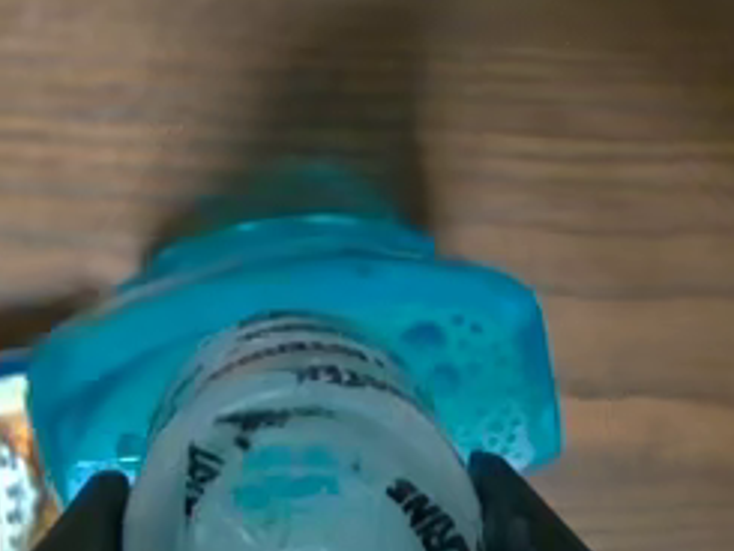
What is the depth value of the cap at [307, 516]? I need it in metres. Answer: 0.081
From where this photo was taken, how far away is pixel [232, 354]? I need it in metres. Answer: 0.095
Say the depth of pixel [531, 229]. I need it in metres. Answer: 0.264
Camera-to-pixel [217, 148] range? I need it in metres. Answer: 0.256
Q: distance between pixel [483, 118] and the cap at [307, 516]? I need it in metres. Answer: 0.195
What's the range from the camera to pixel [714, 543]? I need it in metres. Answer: 0.271
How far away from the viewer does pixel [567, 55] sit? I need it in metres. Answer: 0.264
